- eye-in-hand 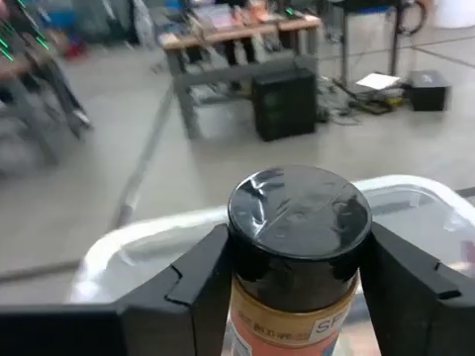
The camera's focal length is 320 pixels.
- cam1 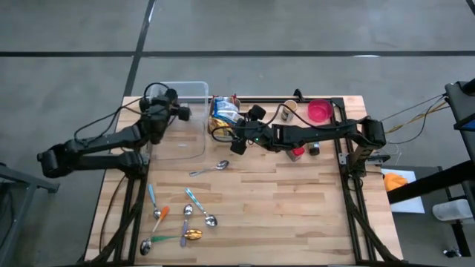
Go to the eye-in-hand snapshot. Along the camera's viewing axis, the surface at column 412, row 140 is 2.24 m out.
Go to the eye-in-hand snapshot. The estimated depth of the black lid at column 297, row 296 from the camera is 0.09 m.
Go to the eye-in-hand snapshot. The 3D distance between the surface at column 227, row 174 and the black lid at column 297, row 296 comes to 2.20 m.
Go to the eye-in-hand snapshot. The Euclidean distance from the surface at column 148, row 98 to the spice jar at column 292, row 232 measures 4.43 m.
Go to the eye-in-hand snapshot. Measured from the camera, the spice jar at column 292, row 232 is 0.09 m away.
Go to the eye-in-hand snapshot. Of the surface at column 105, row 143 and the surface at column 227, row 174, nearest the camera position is the surface at column 227, row 174.
